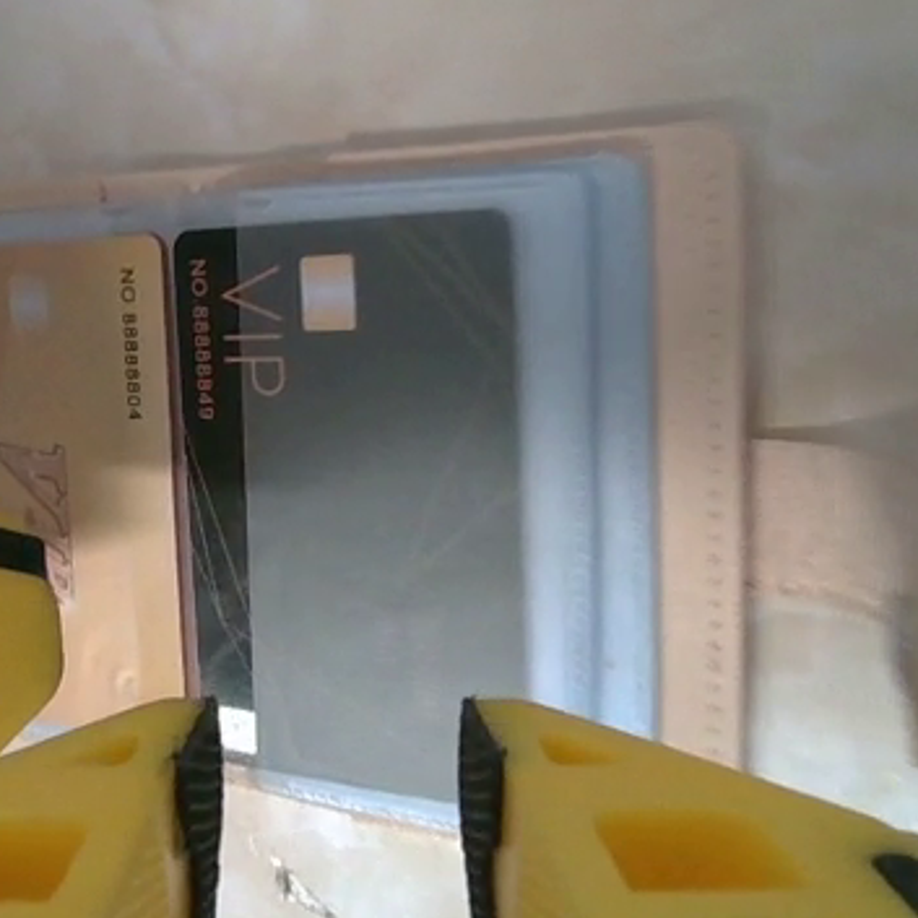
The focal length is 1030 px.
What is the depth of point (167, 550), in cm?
17.0
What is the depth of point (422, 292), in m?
0.150
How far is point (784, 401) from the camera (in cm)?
13.4
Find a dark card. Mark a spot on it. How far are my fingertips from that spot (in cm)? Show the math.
Where the fingertips would meet: pixel (342, 748), depth ≈ 9.3 cm
Dark card: pixel (349, 370), depth ≈ 15.3 cm
Forward = object depth - fingertip depth = 15.3 - 9.3 = 6.0 cm
Right of the fingertips ≈ 0.1 cm
Down from the fingertips ≈ -3.4 cm
Total distance = √(forward² + right² + down²) = √(6.0² + 0.1² + (-3.4)²) = 6.9 cm
